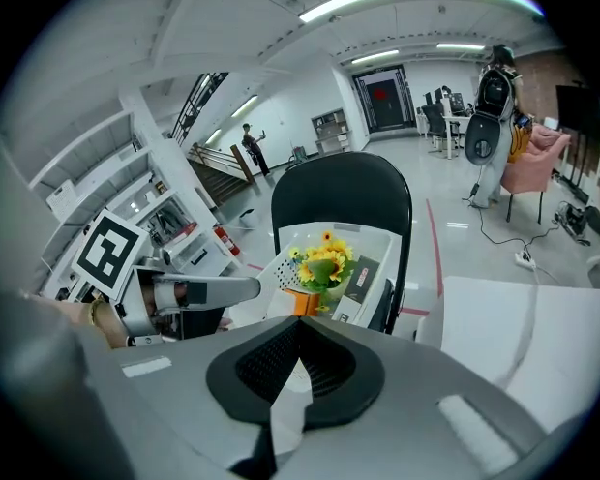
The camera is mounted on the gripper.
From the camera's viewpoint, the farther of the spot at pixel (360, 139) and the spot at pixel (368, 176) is the spot at pixel (360, 139).
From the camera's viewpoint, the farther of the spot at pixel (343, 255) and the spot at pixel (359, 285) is the spot at pixel (343, 255).
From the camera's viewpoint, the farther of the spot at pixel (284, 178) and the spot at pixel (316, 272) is the spot at pixel (284, 178).
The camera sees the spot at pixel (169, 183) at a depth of 107.9 cm.
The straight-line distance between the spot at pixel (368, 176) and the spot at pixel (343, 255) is 21.0 cm.
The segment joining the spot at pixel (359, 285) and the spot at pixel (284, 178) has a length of 39.9 cm.
